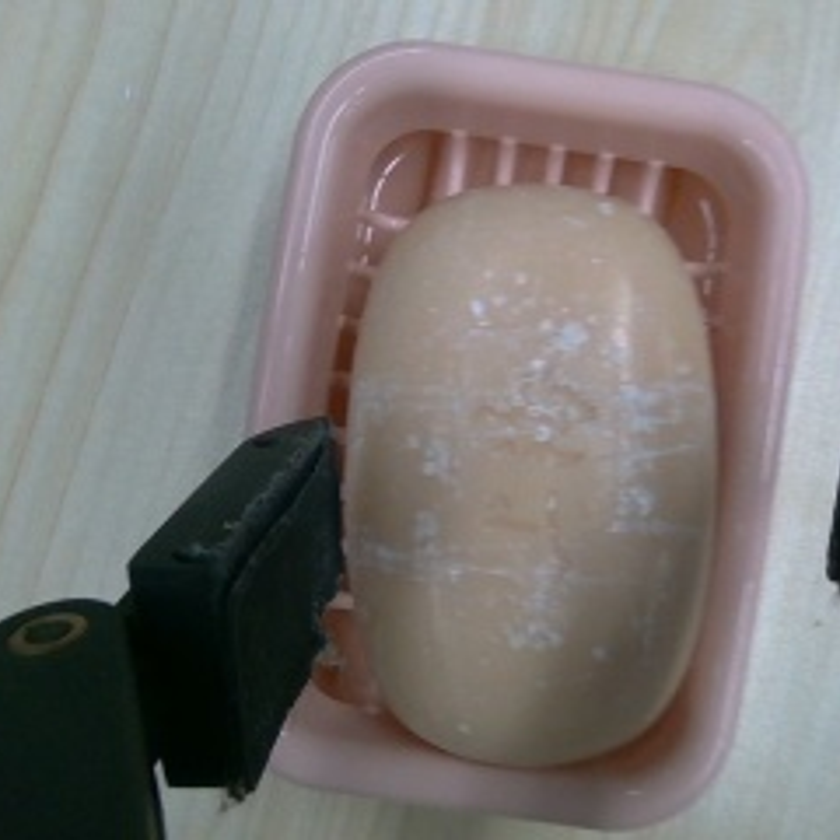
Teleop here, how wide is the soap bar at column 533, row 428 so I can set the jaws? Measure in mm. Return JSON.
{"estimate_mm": 55}
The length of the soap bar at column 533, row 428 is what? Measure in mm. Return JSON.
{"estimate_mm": 89}
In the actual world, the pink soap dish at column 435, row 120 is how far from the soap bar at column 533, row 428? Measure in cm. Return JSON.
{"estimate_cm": 6.0}
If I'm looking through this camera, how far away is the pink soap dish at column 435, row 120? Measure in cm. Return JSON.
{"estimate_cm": 13.2}
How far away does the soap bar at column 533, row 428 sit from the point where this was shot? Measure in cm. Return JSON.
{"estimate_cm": 10.9}
